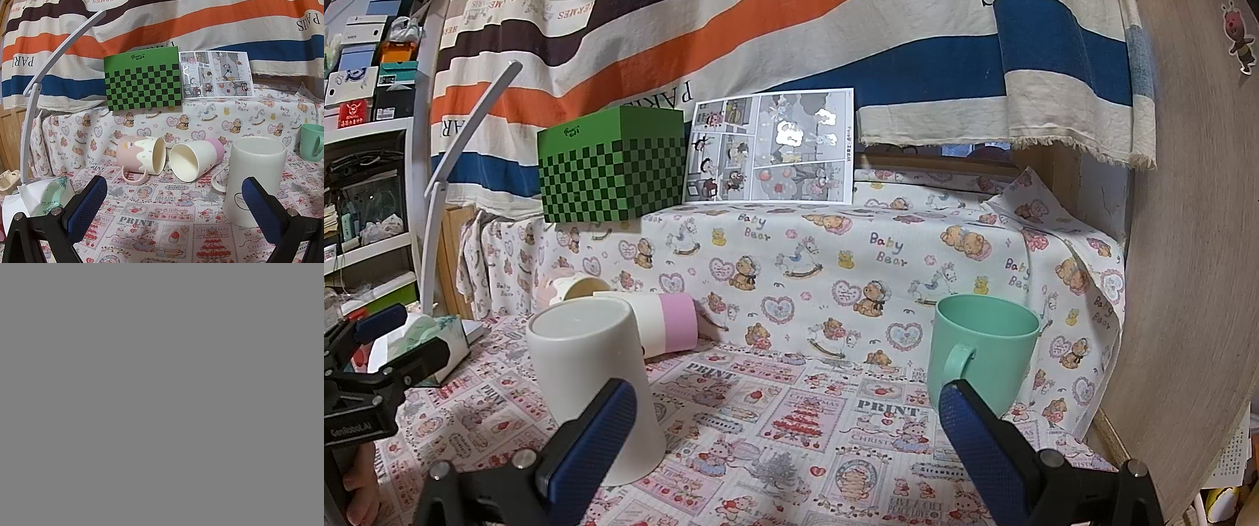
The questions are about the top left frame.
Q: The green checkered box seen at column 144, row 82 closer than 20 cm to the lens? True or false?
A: False
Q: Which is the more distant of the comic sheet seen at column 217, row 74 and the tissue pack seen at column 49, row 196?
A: The comic sheet, I'd say.
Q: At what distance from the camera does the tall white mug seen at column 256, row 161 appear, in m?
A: 0.15 m from the camera.
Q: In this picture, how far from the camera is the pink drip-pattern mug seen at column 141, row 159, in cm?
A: It's roughly 31 cm from the lens.
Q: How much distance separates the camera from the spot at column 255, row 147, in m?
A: Looks like 0.17 m.
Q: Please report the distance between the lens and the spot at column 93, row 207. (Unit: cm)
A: The spot at column 93, row 207 sits about 8 cm away.
